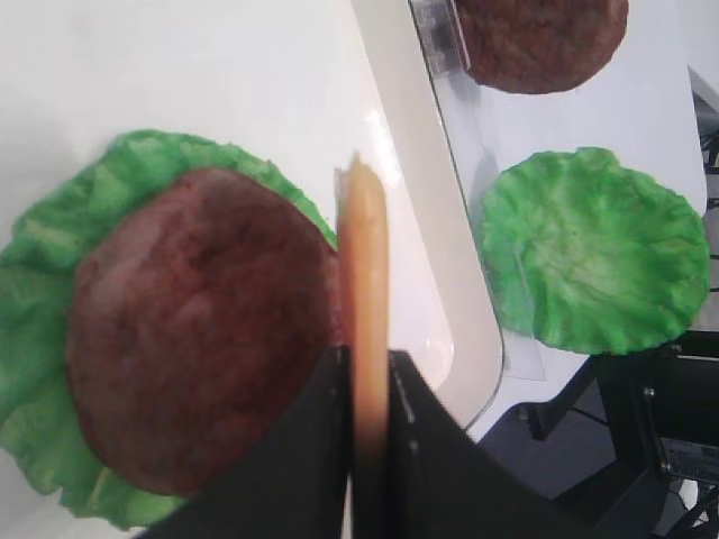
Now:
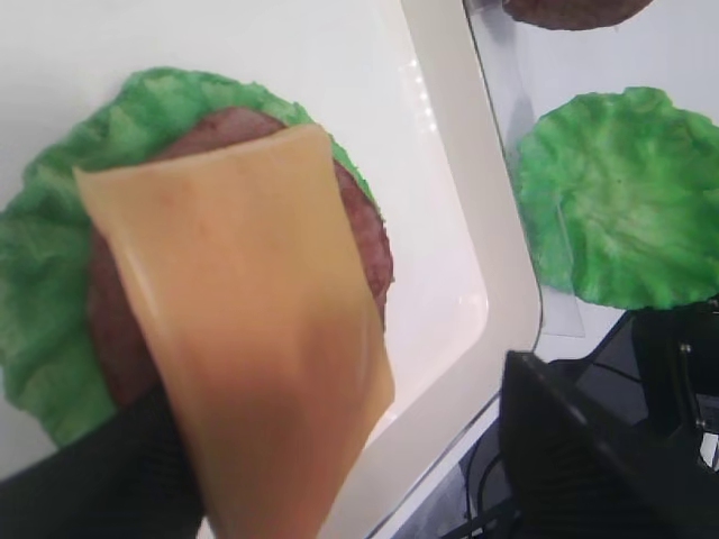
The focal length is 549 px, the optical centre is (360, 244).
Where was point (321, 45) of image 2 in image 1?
[296, 107]
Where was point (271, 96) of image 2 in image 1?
[245, 154]
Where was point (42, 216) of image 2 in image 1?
[27, 265]
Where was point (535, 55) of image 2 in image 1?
[498, 114]
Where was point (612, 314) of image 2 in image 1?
[575, 360]
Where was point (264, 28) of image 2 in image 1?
[242, 92]
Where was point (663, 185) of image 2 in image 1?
[614, 238]
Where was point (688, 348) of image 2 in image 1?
[651, 392]
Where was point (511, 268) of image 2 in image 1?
[475, 314]
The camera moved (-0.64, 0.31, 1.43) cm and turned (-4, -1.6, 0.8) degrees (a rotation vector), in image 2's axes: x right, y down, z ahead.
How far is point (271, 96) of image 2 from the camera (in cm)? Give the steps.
Match in image 1: (245, 154)
Lens distortion: small
Without the rotation = (245, 154) rotated by (4, 1.6, -0.8) degrees = (258, 116)
Parallax in y = 116 - 96 = 20 px
Pixels from centre = 116 - 244 = -128 px
Depth = (focal length * move down - pixels from centre * move ahead) / parallax = (549 * 0.31 - (-128) * 1.43) / 20 = (170.19 - (-183.04)) / 20 = 353.23 / 20 = 17.7 cm
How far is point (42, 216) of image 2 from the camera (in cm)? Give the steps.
Match in image 1: (27, 265)
Lens distortion: small
Without the rotation = (27, 265) rotated by (4, 1.6, -0.8) degrees = (48, 231)
Parallax in y = 231 - 216 = 15 px
Pixels from centre = 231 - 244 = -13 px
Depth = (focal length * move down - pixels from centre * move ahead) / parallax = (549 * 0.31 - (-13) * 1.43) / 15 = (170.19 - (-18.59)) / 15 = 188.78 / 15 = 12.6 cm
